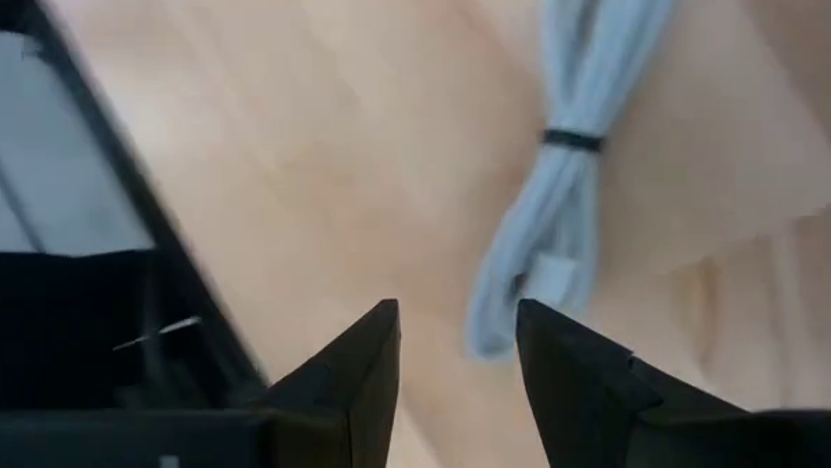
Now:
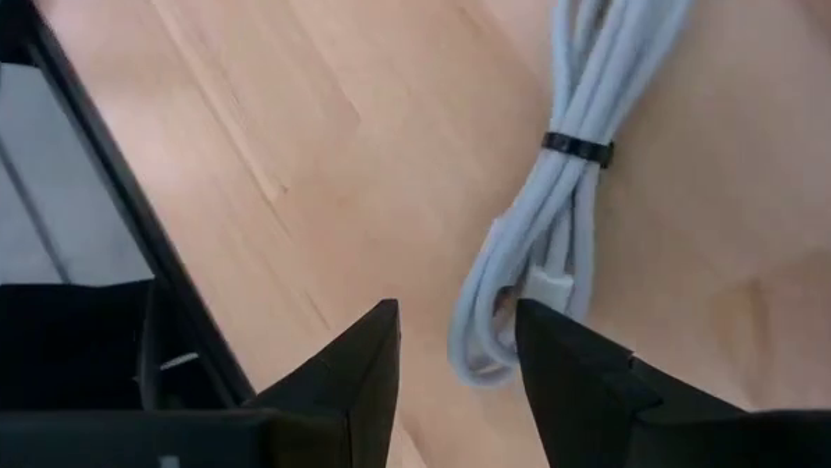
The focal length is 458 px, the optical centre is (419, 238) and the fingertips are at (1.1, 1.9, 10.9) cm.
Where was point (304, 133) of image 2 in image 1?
[304, 112]
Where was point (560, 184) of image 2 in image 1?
[563, 177]
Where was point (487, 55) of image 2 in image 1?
[482, 49]
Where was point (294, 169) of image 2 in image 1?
[293, 145]
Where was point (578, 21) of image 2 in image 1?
[565, 21]
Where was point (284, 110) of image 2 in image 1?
[284, 90]
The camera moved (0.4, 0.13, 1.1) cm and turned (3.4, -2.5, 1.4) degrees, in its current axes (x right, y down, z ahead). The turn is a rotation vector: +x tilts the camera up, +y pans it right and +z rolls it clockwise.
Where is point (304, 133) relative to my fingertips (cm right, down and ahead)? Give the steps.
Match in image 1: (304, 112)
Lens distortion: small
Corrected for the turn = (304, 112) rotated by (-3.4, 2.5, -1.4) degrees = (324, 144)
Disparity in x = 324 - 304 = 20 px
Pixels from centre = 324 - 419 = -95 px
Depth = (focal length * move right - pixels from centre * move ahead) / disparity = (458 * 0.4 - (-95) * 1.1) / 20 = (183.2 - (-104.5)) / 20 = 287.7 / 20 = 14.4 cm
Right of the camera = (x - centre x) * depth / focal length = (304 - 419) * 14.4 / 458 = -3.6 cm
Down from the camera = (y - centre y) * depth / focal length = (133 - 238) * 14.4 / 458 = -3.3 cm
Offset = (right, down, depth) - fingertips = (-3.6, -3.3, 14.4) - (1.1, 1.9, 10.9) = (-4.7, -5.2, 3.5) cm
Between the fingers? no
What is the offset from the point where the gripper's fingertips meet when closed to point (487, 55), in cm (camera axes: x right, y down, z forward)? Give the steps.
Match in image 1: (482, 49)
Lens distortion: small
Corrected for the turn = (482, 49) rotated by (-3.4, 2.5, -1.4) degrees = (497, 77)
Disparity in y = 77 - 55 = 22 px
Pixels from centre = 77 - 238 = -161 px
Depth = (focal length * move down - pixels from centre * move ahead) / disparity = (458 * 0.13 - (-161) * 1.1) / 22 = (59.54 - (-177.1)) / 22 = 236.64 / 22 = 10.8 cm
Right of the camera = (x - centre x) * depth / focal length = (487 - 419) * 10.8 / 458 = 1.6 cm
Down from the camera = (y - centre y) * depth / focal length = (55 - 238) * 10.8 / 458 = -4.3 cm
Offset = (right, down, depth) - fingertips = (1.6, -4.3, 10.8) - (1.1, 1.9, 10.9) = (0.5, -6.2, -0.1) cm
Between the fingers? no
